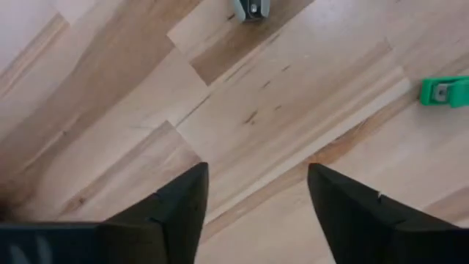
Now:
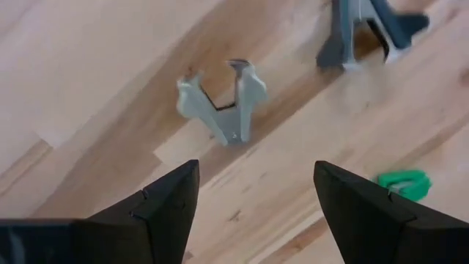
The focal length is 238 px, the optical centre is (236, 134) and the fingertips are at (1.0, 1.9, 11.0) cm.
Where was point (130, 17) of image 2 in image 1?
out of view
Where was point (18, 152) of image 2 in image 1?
[36, 27]
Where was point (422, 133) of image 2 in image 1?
out of view
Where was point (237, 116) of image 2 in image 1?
out of view
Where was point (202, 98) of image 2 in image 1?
out of view
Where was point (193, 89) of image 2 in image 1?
out of view
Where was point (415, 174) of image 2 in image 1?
[465, 77]
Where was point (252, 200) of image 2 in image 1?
[271, 100]
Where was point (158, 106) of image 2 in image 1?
out of view
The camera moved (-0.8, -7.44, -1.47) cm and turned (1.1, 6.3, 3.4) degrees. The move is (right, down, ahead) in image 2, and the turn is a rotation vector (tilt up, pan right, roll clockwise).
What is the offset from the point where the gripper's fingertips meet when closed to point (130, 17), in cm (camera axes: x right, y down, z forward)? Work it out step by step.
Match in image 1: out of view, so can't triangulate
Depth ~ 14.3 cm
Right of the camera = (x - centre x) * depth / focal length = (130 - 236) * 14.3 / 238 = -6.4 cm
Down from the camera = (y - centre y) * depth / focal length = (17 - 134) * 14.3 / 238 = -7.0 cm
Offset = (right, down, depth) - fingertips = (-6.4, -7.0, 14.3) - (1.0, 1.9, 11.0) = (-7.4, -8.9, 3.3) cm
Between the fingers? no
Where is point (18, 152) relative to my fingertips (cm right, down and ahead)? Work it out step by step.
Match in image 1: (36, 27)
Lens distortion: small
Corrected for the turn = (36, 27) rotated by (-1.1, -6.3, -3.4) degrees = (-18, 35)
Parallax in y = 35 - 152 = -117 px
Pixels from centre = 35 - 134 = -99 px
Depth = (focal length * move down - pixels from centre * move ahead) / parallax = (238 * (-7.44) - (-99) * (-1.47)) / (-117) = (-1770.72 - 145.53) / (-117) = -1916.25 / (-117) = 16.4 cm
Right of the camera ~ -15.2 cm
Down from the camera ~ 1.3 cm
Offset = (right, down, depth) - fingertips = (-15.2, 1.3, 16.4) - (1.0, 1.9, 11.0) = (-16.2, -0.6, 5.4) cm
Between the fingers? no
